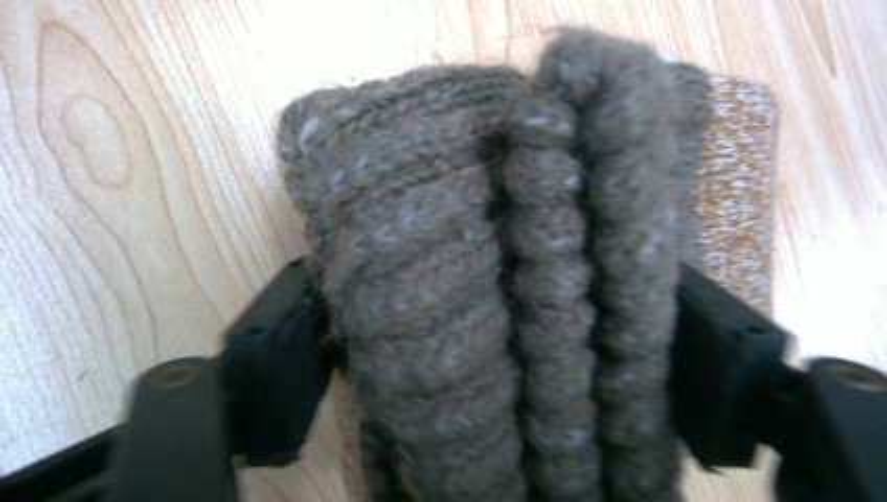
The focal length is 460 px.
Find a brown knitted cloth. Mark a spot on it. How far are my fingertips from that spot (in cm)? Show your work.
Where the fingertips would meet: pixel (478, 285), depth: about 11.2 cm
Brown knitted cloth: pixel (490, 185), depth: about 7.1 cm
Forward = object depth - fingertip depth = 7.1 - 11.2 = -4.1 cm
Right of the fingertips: about -0.1 cm
Down from the fingertips: about -1.9 cm
Total distance = sqrt(forward^2 + right^2 + down^2) = sqrt((-4.1)^2 + (-0.1)^2 + (-1.9)^2) = 4.5 cm
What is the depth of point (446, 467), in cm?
7.0
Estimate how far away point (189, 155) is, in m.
0.122
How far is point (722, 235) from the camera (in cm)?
10.4
